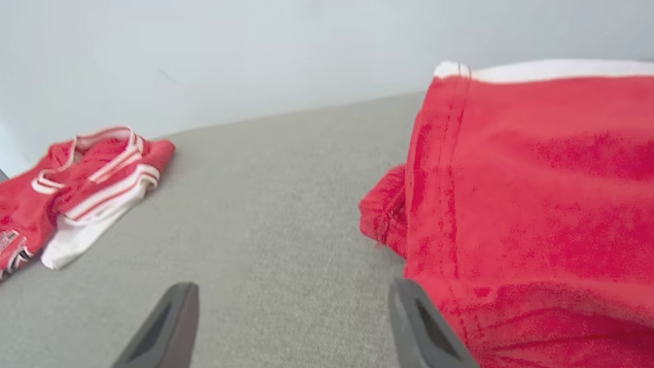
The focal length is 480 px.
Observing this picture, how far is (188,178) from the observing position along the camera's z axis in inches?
17.05

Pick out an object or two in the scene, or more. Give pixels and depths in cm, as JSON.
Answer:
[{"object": "folded garment", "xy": [639, 238], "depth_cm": 15.5}]

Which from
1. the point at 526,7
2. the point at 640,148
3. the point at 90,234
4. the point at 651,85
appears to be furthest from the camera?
the point at 526,7

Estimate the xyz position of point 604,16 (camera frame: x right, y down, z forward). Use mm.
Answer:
(258, -152, 483)

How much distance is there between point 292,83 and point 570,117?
1.668 feet

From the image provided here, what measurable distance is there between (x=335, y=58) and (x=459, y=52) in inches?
5.89

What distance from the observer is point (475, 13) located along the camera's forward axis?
1.736 ft

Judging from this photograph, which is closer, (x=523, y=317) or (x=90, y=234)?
(x=523, y=317)

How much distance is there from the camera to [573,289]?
5.48 inches

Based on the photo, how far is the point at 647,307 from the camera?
12.9 cm

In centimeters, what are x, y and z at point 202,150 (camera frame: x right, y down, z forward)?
(-12.1, -3.1, 47.7)

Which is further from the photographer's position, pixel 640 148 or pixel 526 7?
pixel 526 7

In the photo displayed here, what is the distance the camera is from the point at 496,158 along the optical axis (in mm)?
193

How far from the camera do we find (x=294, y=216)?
306mm

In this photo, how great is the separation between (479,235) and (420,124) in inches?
2.78

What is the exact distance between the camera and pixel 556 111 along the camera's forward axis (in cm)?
20.3

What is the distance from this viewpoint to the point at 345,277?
24.4 centimetres

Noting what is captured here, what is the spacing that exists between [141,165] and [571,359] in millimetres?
386
